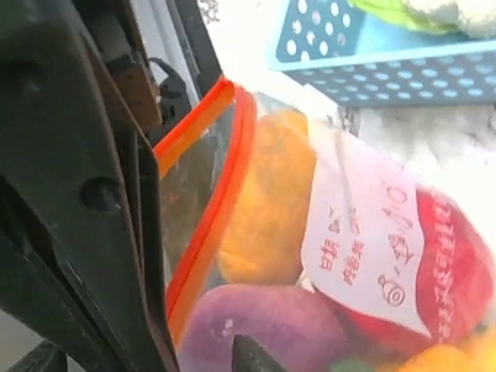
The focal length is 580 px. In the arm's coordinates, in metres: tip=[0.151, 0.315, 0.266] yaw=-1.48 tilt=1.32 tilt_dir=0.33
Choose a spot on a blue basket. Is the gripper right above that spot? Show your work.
Blue basket: at (366, 63)
Spot straight below the gripper: (148, 347)
Error right in the image ~ 0.007 m
Error up in the image ~ 0.188 m
Image right, in the arm's axes = (cos(yaw), sin(yaw)) = (cos(-1.48), sin(-1.48)) = (0.091, -0.996)
Image up, in the arm's axes = (-sin(yaw), cos(yaw)) = (0.996, 0.091)
Move = error right * image right + error up * image up = 0.007 * (0.091, -0.996) + 0.188 * (0.996, 0.091) = (0.188, 0.010) m
New position = tip + move = (0.151, 0.315) + (0.188, 0.010) = (0.339, 0.325) m
Length of the move = sqrt(0.188**2 + 0.010**2) = 0.188 m
Lined up (within 0.02 m)? 0.188 >= 0.02, so no
